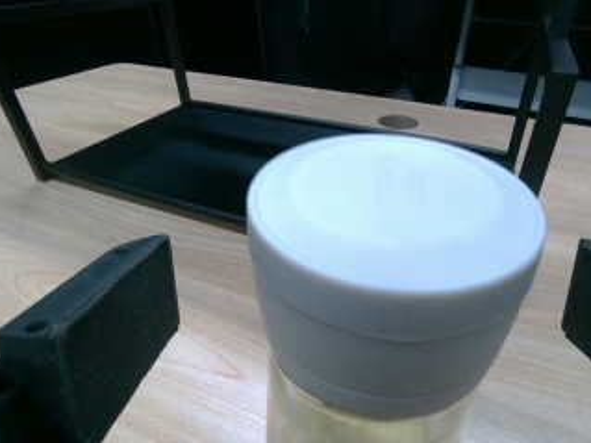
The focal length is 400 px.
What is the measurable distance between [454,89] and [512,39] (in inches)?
9.84

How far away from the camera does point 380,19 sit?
1.708 metres

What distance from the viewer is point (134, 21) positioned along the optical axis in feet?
4.588

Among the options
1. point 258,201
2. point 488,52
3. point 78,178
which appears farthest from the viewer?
point 488,52

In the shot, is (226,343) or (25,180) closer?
(226,343)

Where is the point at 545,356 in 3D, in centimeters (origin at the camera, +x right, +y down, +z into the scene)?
(11.5, 6.3, 17.6)

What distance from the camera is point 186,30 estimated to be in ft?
4.640

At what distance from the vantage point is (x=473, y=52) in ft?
4.648

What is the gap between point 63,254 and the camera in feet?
0.793

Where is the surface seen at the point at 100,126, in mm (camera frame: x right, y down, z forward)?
(-186, -91, 405)

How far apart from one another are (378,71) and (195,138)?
1.658 meters

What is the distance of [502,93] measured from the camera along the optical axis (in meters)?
1.410

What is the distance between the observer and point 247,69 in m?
1.451

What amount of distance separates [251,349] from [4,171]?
0.268 m

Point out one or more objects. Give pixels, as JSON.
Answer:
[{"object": "wide white screw lid", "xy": [395, 267]}]

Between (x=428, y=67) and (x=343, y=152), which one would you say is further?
(x=428, y=67)

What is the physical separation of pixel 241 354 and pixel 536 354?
0.136 meters

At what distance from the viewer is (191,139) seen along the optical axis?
0.358 meters
